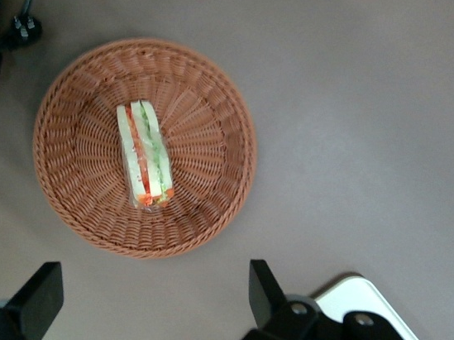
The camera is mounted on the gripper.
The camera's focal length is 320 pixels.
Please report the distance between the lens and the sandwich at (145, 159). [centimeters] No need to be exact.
41 centimeters
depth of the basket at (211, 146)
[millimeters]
463 millimeters
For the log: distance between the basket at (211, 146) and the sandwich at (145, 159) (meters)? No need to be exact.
0.10 meters
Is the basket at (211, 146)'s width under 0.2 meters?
No
